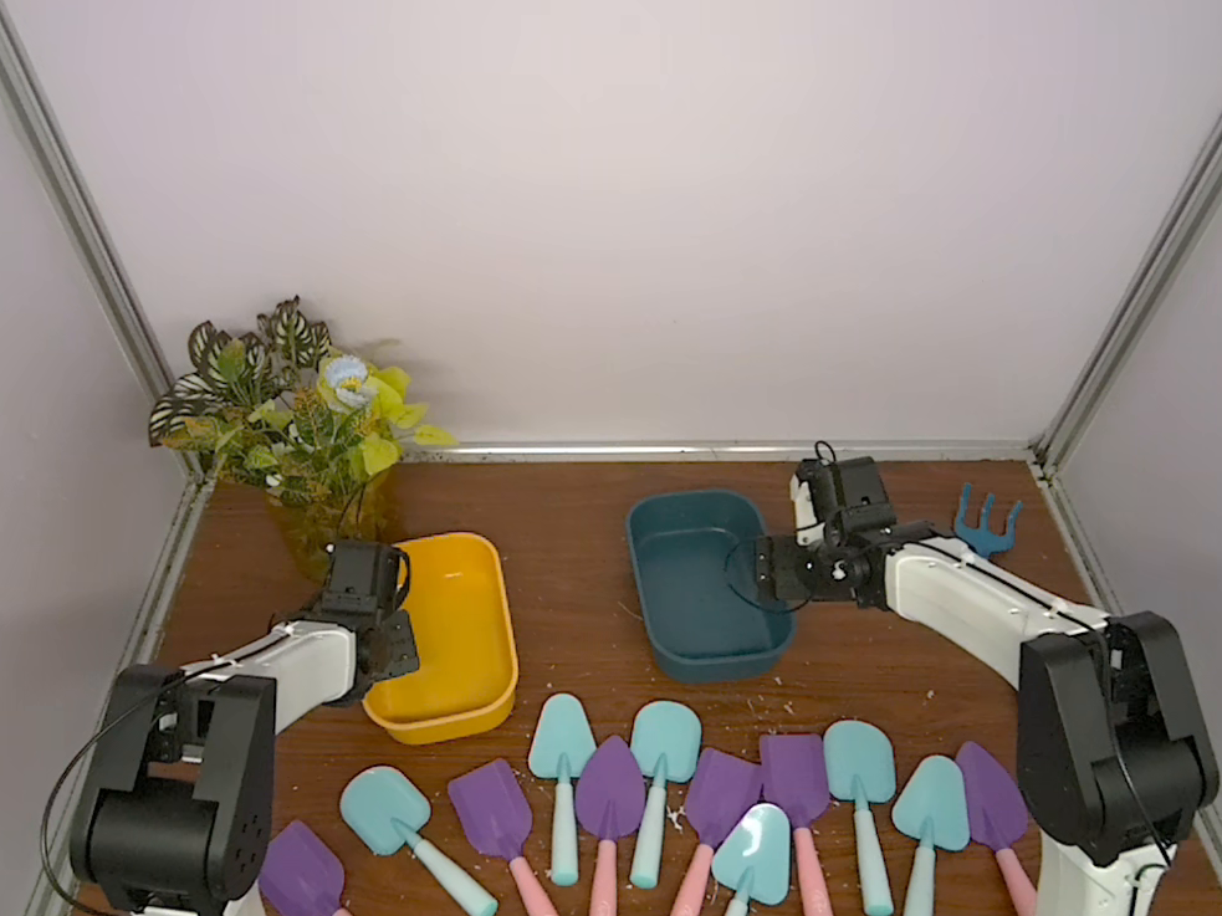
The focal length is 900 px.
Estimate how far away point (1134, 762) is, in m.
0.537
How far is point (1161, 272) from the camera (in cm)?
100.6
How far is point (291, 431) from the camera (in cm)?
98.8
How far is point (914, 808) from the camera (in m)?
0.905
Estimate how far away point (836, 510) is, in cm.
81.0
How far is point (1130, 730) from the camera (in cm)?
55.6
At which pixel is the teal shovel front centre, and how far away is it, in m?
(757, 835), 0.883 m
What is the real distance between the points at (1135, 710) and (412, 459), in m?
0.929
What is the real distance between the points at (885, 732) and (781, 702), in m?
0.111
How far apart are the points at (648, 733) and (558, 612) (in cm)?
19.7
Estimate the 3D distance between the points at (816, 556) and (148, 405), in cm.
71.2
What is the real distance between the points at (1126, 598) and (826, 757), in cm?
49.5
